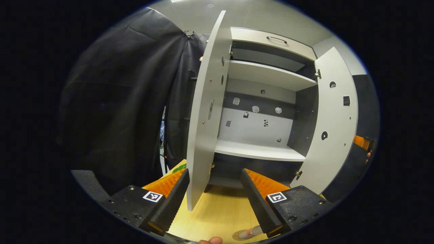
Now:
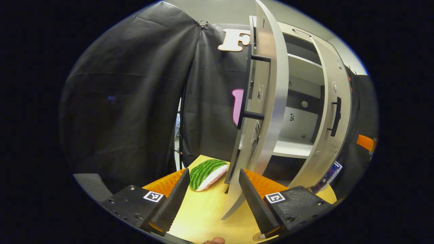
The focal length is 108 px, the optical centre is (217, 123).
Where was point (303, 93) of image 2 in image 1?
[277, 99]
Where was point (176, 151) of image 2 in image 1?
[161, 155]
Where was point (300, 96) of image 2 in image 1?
[274, 102]
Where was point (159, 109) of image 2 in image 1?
[145, 116]
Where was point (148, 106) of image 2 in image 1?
[136, 114]
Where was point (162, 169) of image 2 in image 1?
[148, 171]
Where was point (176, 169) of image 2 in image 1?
[162, 171]
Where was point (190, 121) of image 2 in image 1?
[173, 128]
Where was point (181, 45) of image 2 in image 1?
[166, 58]
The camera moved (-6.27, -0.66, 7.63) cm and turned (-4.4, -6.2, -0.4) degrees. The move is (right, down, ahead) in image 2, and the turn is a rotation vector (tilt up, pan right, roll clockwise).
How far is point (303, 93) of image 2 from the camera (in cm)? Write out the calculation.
Match in image 1: (277, 99)
Lens distortion: too large to triangulate
Depth ≈ 46.8 cm
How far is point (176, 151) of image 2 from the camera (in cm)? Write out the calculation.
Match in image 1: (161, 155)
Lens distortion: too large to triangulate
Depth ≈ 79.1 cm
